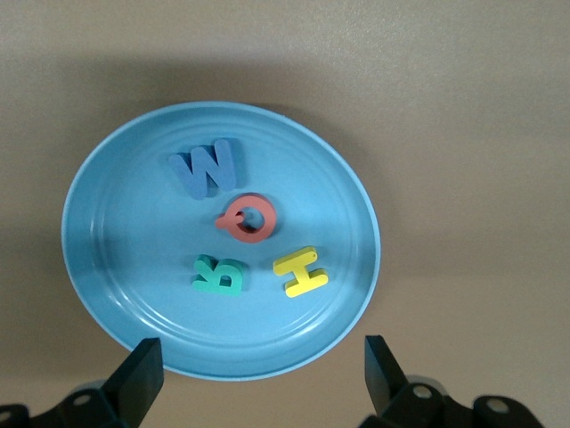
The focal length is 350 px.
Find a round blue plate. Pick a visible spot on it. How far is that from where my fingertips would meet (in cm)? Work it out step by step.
Where the fingertips would meet: at (264, 341), depth ≈ 16.4 cm
Round blue plate: at (107, 293), depth ≈ 23.5 cm
Forward = object depth - fingertip depth = 23.5 - 16.4 = 7.1 cm
Right of the fingertips ≈ -11.2 cm
Down from the fingertips ≈ -0.6 cm
Distance = √(forward² + right² + down²) = √(7.1² + (-11.2)² + (-0.6)²) = 13.3 cm
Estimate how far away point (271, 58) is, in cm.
19.4
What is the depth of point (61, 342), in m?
0.270
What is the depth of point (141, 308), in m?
0.248
